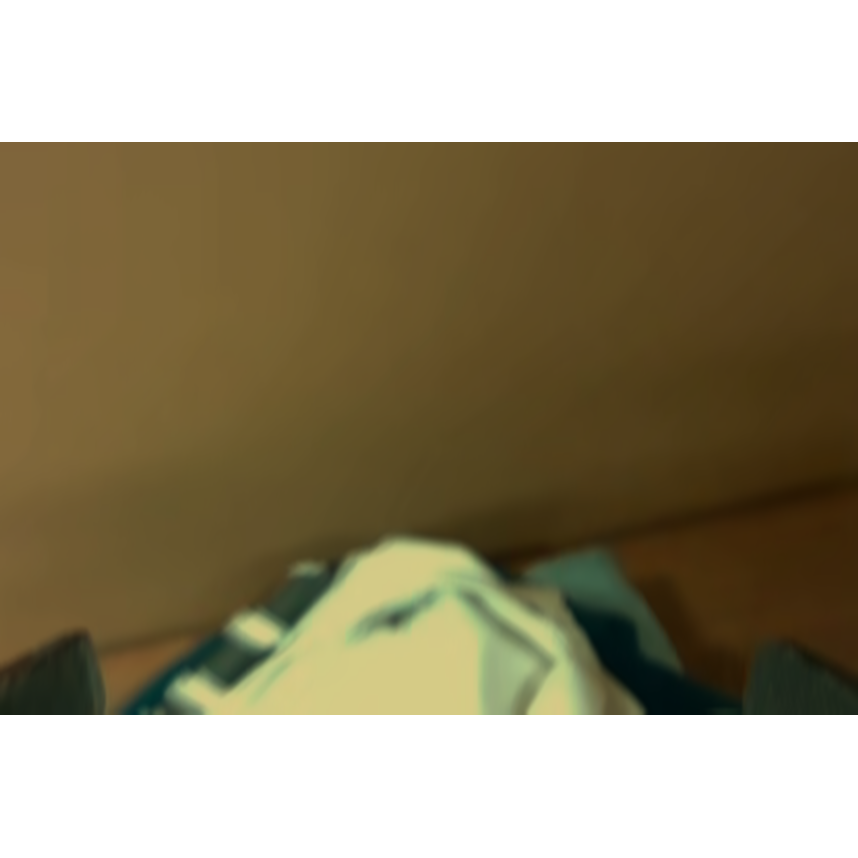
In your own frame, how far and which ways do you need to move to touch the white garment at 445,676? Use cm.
0.2 to the right, 7.4 down and 7.2 forward
